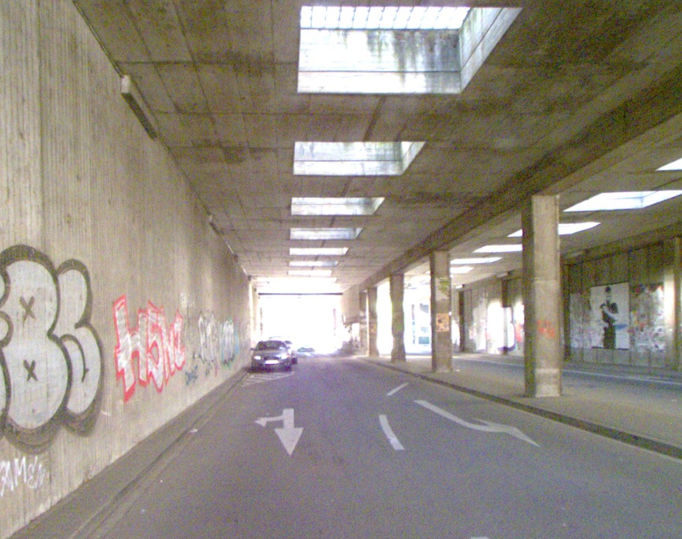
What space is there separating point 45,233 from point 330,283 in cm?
3032

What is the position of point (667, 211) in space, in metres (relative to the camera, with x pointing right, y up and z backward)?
(9.21, 1.52, -16.35)

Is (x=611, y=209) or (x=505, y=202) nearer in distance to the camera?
(x=505, y=202)

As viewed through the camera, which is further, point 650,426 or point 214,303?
point 214,303

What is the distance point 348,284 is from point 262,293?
39.7ft

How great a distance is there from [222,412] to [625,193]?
1094 centimetres

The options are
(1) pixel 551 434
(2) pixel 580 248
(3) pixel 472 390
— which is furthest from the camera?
(2) pixel 580 248

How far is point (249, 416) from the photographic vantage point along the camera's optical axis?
34.5 ft

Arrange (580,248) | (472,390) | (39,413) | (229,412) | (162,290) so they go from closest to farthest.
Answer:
1. (39,413)
2. (162,290)
3. (229,412)
4. (472,390)
5. (580,248)

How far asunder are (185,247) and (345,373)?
11.0m

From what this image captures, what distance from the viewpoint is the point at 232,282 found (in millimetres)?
20153

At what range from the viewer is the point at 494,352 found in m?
34.9

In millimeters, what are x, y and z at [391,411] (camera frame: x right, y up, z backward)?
(992, -2978, -10732)

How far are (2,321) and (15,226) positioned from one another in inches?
30.3

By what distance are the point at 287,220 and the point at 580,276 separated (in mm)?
16164

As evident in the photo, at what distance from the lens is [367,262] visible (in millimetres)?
24684

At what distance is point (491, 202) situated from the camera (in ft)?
43.6

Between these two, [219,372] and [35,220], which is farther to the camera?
[219,372]

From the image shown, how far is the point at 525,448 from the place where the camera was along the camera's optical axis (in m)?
7.14

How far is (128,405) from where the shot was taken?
6.49 metres

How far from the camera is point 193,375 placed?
443 inches

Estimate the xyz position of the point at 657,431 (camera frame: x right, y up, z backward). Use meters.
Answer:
(4.54, -2.38, -7.81)

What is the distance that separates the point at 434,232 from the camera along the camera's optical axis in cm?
1753
